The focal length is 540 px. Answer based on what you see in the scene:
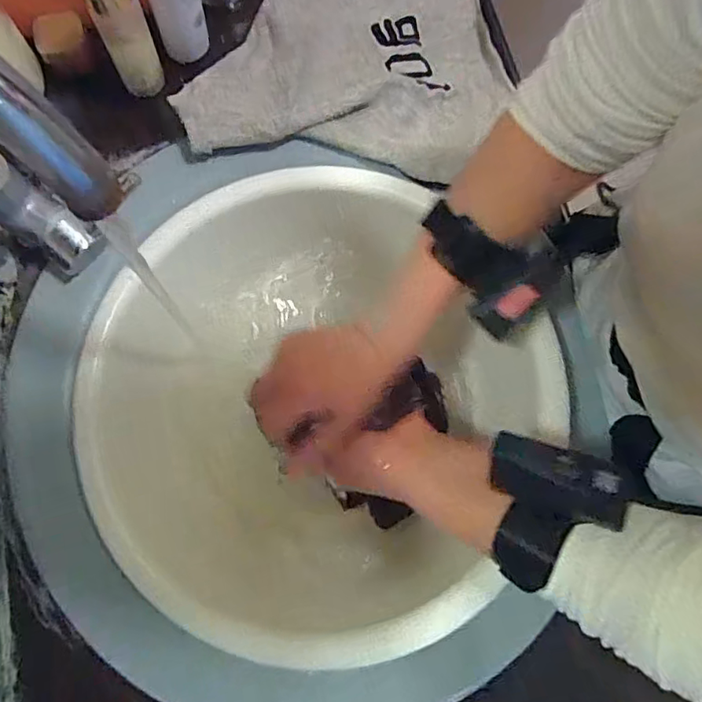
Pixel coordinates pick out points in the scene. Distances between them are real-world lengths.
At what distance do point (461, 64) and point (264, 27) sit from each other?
0.636 feet

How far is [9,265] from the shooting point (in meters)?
0.45

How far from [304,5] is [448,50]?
0.487ft

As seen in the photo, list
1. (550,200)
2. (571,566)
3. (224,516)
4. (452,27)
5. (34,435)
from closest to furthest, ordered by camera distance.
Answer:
(571,566) < (550,200) < (34,435) < (224,516) < (452,27)

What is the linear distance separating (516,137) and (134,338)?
0.34m

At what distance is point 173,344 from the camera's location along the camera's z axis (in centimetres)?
48.5

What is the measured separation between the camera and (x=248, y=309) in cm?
54.4

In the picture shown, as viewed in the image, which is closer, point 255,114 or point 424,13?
point 255,114

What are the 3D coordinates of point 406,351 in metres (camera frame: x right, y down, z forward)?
(0.038, -0.001, 0.397)

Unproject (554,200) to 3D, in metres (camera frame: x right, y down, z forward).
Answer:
(0.138, -0.105, 0.378)

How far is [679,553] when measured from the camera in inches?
11.94

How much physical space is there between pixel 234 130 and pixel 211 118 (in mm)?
23

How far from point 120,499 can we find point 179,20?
16.10 inches

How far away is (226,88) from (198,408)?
294 mm

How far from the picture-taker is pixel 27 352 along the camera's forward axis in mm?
418

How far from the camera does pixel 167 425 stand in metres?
0.47

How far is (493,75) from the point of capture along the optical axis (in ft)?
1.68

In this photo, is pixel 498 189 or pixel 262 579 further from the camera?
pixel 262 579

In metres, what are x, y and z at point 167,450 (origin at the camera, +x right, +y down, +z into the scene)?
(-0.161, 0.085, 0.467)

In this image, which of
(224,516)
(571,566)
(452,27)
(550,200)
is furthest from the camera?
(452,27)

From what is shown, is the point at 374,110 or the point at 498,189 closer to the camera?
the point at 498,189

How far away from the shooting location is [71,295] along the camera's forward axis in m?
0.43

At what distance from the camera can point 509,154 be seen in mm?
375
